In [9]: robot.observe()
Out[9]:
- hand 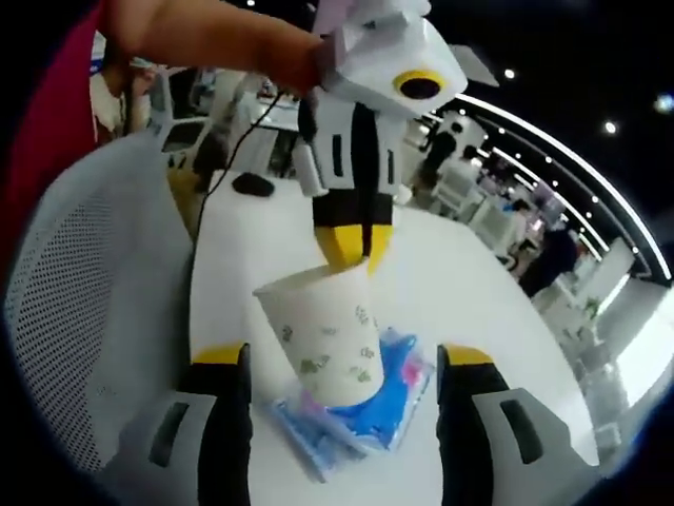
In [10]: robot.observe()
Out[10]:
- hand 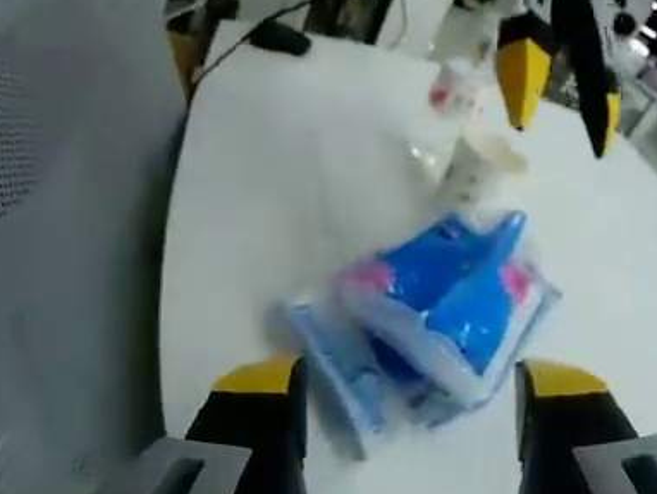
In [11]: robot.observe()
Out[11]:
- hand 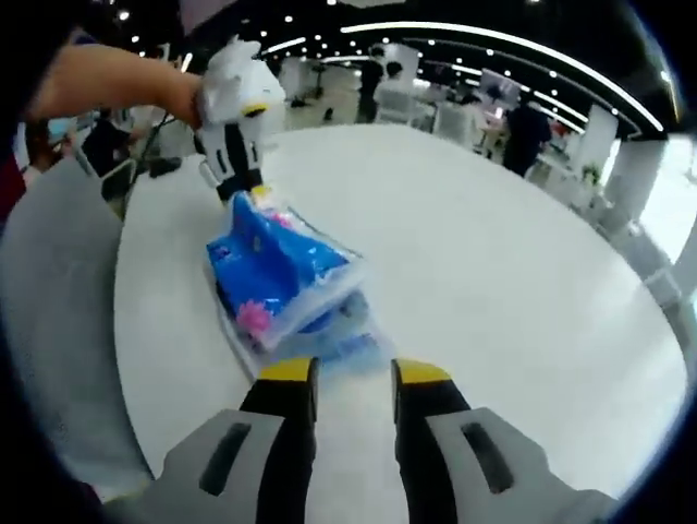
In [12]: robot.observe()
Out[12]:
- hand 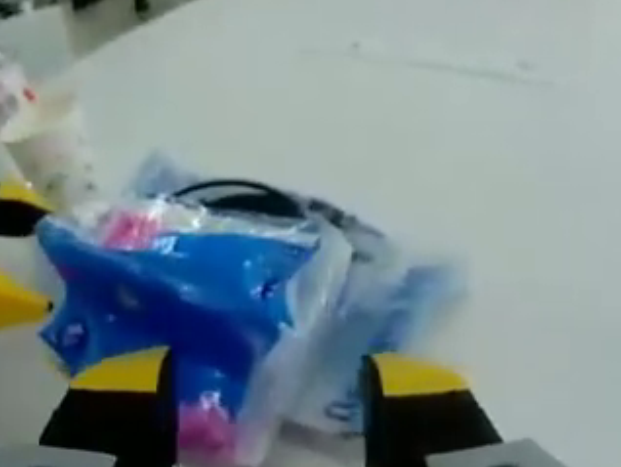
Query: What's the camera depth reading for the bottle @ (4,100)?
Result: 26.6 cm
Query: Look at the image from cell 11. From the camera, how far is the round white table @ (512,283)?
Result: 25.6 cm
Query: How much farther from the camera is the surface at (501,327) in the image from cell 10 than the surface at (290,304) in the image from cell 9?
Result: 10.3 cm
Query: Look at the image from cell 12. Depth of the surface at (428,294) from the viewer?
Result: 18.2 cm
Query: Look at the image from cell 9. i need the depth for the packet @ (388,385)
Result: 19.1 cm
